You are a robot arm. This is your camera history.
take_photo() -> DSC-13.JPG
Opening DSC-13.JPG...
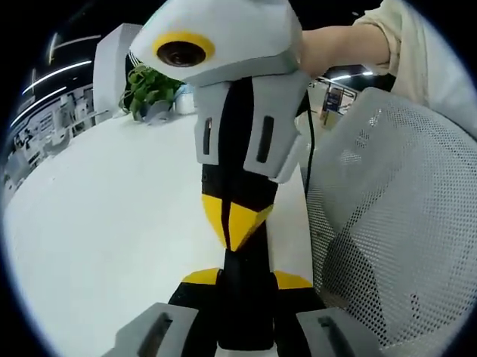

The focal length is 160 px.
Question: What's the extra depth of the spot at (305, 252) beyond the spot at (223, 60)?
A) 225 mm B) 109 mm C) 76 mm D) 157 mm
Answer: C) 76 mm

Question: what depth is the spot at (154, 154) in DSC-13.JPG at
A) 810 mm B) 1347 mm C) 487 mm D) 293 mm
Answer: D) 293 mm

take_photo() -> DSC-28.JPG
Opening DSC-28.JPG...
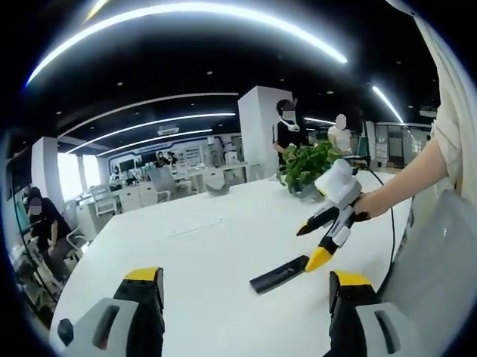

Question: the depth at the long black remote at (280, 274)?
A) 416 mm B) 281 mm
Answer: B) 281 mm

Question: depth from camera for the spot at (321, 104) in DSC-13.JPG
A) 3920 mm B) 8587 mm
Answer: A) 3920 mm

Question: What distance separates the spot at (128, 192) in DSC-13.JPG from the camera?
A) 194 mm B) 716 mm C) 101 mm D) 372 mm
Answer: A) 194 mm

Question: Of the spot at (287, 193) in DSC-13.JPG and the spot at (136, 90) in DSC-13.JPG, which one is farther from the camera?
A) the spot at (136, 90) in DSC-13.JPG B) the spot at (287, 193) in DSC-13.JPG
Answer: A) the spot at (136, 90) in DSC-13.JPG

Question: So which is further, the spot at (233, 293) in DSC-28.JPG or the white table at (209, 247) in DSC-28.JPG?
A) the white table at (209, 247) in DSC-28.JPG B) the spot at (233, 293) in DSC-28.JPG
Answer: A) the white table at (209, 247) in DSC-28.JPG

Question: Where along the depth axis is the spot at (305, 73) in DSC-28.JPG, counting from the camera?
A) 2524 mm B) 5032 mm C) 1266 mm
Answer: A) 2524 mm

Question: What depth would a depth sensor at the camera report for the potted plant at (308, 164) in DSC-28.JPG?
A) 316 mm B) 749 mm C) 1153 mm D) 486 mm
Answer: B) 749 mm

